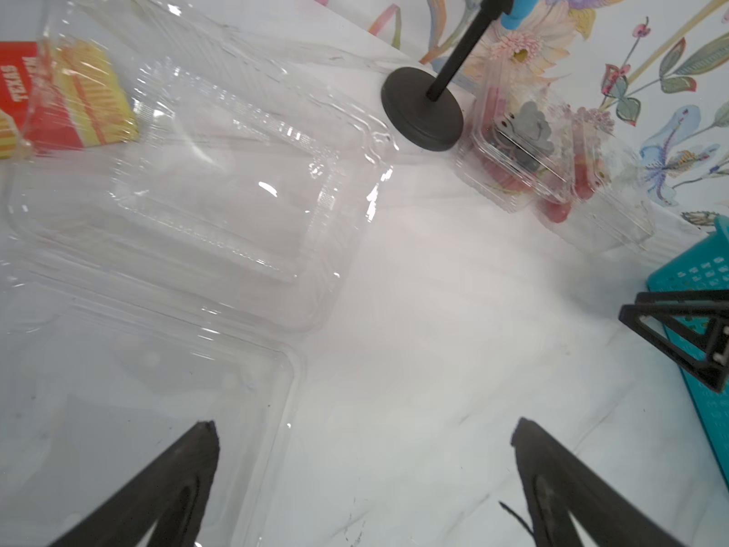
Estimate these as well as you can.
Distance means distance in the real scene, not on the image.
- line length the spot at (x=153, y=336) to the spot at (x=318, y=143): 205 mm
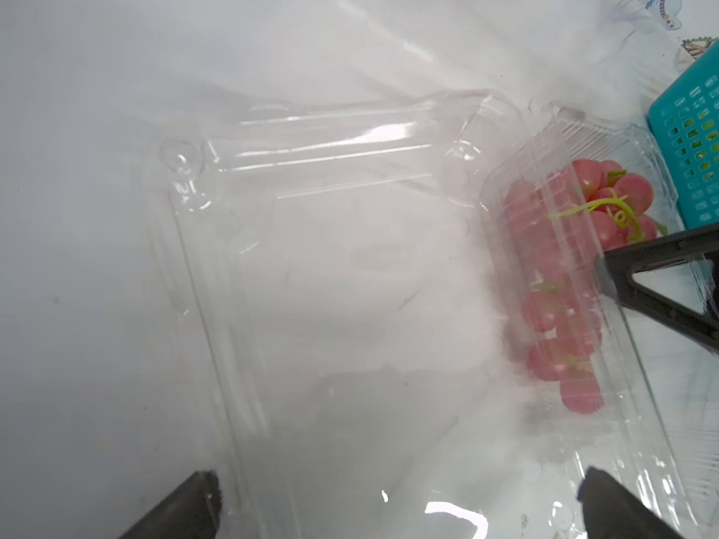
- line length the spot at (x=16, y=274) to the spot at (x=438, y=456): 140 mm
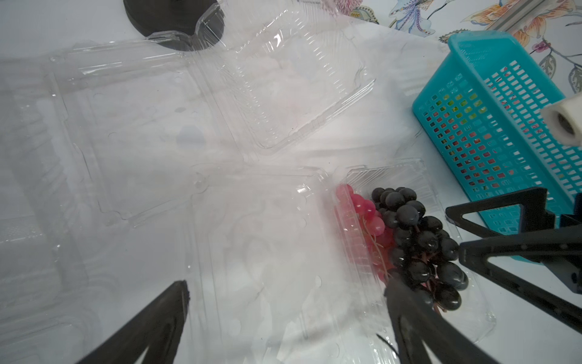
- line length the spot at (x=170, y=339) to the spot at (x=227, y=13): 356 mm
